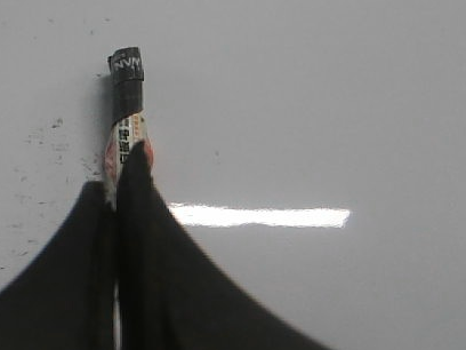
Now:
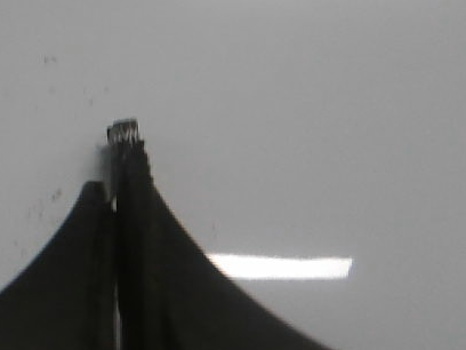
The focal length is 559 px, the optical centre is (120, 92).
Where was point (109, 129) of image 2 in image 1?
[110, 58]
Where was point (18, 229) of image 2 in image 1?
[18, 160]
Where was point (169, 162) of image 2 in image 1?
[172, 93]
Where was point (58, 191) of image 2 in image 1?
[58, 122]
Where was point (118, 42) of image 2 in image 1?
out of view
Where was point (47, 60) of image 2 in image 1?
out of view
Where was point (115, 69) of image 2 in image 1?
out of view
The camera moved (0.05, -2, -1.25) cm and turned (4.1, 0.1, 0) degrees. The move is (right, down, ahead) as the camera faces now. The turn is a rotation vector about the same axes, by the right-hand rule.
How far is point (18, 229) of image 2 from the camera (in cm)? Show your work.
Match in image 1: (18, 160)
Lens distortion: small
With the camera's turn undone = (18, 160) rotated by (-4.1, -0.1, 0) degrees = (16, 201)
Disparity in y = 201 - 229 = -28 px
Pixels from centre = 201 - 92 = 109 px
Depth = (focal length * move down - pixels from centre * move ahead) / disparity = (559 * (-2) - 109 * (-1.25)) / (-28) = (-1118 - (-136.25)) / (-28) = -981.75 / (-28) = 35.1 cm
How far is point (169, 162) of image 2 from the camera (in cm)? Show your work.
Match in image 1: (172, 93)
Lens distortion: small
With the camera's turn undone = (172, 93) rotated by (-4.1, -0.1, 0) degrees = (171, 133)
Disparity in y = 133 - 162 = -29 px
Pixels from centre = 133 - 92 = 41 px
Depth = (focal length * move down - pixels from centre * move ahead) / disparity = (559 * (-2) - 41 * (-1.25)) / (-29) = (-1118 - (-51.25)) / (-29) = -1066.75 / (-29) = 36.8 cm
